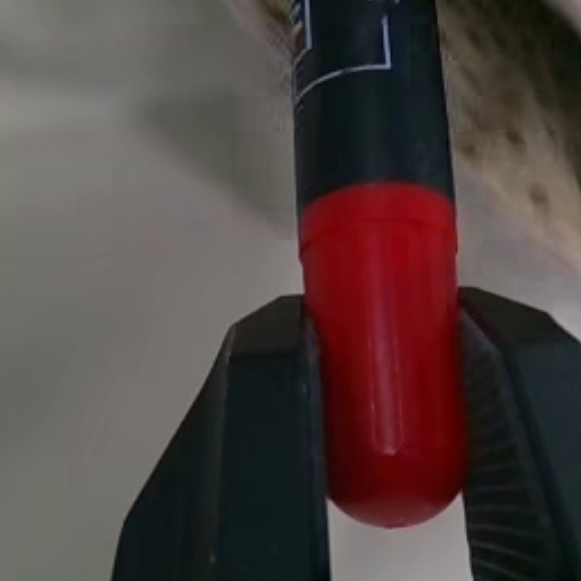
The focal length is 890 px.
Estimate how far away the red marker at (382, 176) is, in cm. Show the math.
True span ≈ 1.8 cm
Edge pixels: (296, 181), (451, 173)
Apparent span = √((451 - 296)² + (181 - 173)²) = 155 px
Distance = focal length × true span / apparent span = 890 × 1.8 / 155 = 10.3 cm
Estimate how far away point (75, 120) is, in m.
0.165
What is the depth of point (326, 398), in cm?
9.0
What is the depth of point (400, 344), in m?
0.089
